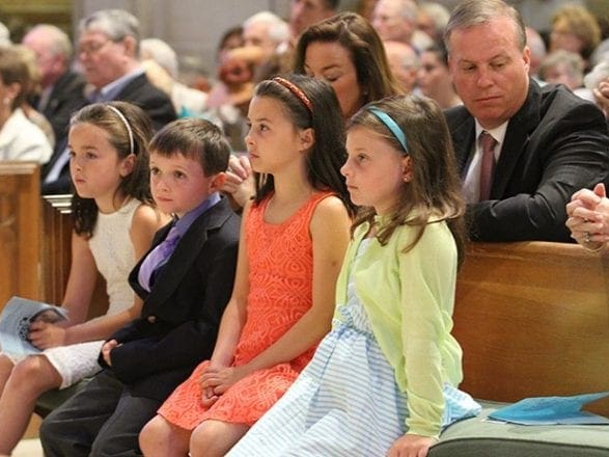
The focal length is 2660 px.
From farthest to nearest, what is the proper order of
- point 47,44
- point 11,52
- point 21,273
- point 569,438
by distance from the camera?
point 47,44 > point 11,52 > point 21,273 > point 569,438

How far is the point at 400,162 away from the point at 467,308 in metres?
0.87

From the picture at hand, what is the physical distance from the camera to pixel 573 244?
24.7 ft

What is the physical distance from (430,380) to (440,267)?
12.7 inches

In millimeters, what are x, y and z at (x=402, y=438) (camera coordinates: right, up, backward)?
(254, -547, -6911)

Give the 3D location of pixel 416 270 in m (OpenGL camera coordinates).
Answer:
(0.29, -0.11, -6.95)

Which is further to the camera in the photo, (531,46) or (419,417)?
(531,46)

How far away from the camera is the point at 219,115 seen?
16.0m

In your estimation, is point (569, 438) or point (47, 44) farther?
point (47, 44)

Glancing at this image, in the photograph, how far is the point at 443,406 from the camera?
690cm

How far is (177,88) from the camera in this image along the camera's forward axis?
16.9 m

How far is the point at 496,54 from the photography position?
8.02 m

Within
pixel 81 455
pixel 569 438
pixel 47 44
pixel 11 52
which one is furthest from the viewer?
pixel 47 44

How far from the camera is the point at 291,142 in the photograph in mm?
7809

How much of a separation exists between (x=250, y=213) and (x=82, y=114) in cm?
121

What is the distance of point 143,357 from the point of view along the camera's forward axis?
325 inches

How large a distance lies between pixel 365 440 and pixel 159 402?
1335 millimetres

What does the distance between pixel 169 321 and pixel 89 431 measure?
441 millimetres

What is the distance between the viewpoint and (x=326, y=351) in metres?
7.30

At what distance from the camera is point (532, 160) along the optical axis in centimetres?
796

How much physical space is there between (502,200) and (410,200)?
60 centimetres

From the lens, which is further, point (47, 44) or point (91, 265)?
point (47, 44)

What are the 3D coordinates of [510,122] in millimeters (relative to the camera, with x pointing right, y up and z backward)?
(627, 323, -8065)
